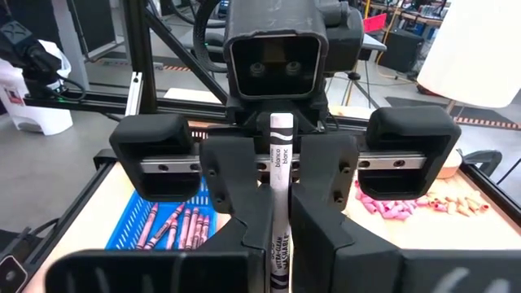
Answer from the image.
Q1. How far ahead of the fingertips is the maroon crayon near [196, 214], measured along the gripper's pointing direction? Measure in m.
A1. roughly 0.235 meters

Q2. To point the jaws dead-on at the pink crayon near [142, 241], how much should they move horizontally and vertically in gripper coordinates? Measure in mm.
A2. 164 millimeters left, 178 millimeters down

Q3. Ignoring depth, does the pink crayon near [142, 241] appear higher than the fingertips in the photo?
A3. no

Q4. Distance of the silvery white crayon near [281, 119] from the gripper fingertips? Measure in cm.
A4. roughly 3.1 centimeters

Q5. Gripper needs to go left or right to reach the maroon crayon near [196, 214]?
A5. left

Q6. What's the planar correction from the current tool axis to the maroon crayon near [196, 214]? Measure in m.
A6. 0.104 meters left, 0.173 meters down

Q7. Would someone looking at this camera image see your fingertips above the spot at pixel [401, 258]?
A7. yes

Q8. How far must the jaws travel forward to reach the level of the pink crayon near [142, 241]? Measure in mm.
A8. roughly 182 millimeters

